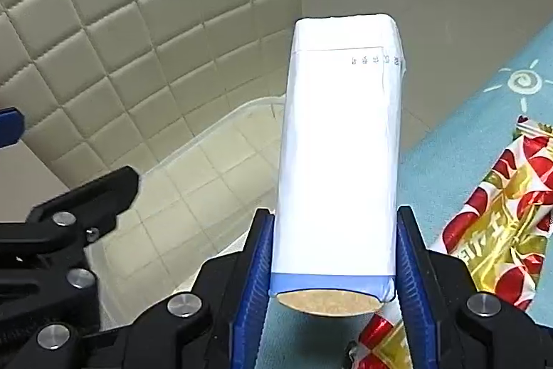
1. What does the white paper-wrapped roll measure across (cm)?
Close to 3.1 centimeters.
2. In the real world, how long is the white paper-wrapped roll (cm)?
8.6 centimeters or so.
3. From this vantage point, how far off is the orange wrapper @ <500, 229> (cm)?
Around 18.3 centimeters.
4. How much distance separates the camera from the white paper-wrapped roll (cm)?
10.7 centimeters, roughly.
